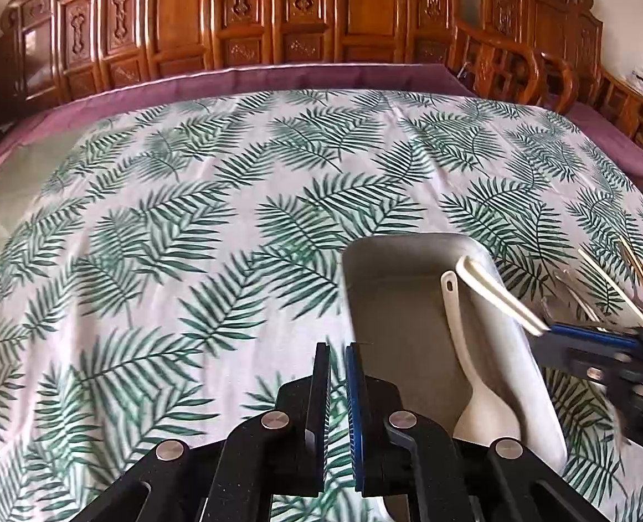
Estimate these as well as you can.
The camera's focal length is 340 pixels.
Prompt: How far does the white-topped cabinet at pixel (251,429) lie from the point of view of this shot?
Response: This photo doesn't show any white-topped cabinet.

Prompt: How far away from the viewer does the spot at (215,114) sit?
Response: ~53.0 cm

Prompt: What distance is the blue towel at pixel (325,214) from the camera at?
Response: This photo doesn't show any blue towel.

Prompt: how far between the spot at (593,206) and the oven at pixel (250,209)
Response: There isn't an oven in this view.

Prompt: Estimate the camera's range to the spot at (428,67).
Response: ~106.9 cm

